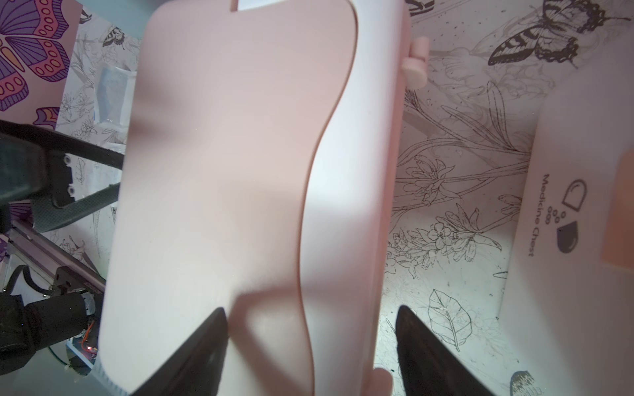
1. Does the camera see the spot at pixel [50, 87] from a shorter distance than the spot at pixel [264, 82]?
No
2. The spot at pixel [271, 168] closer than the spot at pixel [439, 238]?
Yes
3. Compared with the spot at pixel [447, 279], is the spot at pixel [106, 144] farther from the camera?
Yes
4. Give me the range from the camera to the spot at pixel [74, 321].
33.7 centimetres
5. Please estimate how far the spot at pixel [50, 87] lies from the spot at pixel [106, 144].
29.2 centimetres
6. Length of the straight line joining the spot at pixel [74, 321] and the spot at pixel [264, 82]?
47.0 centimetres
7. Can you estimate how far the spot at pixel [439, 238] is from the spot at pixel [271, 168]?
18.6 centimetres
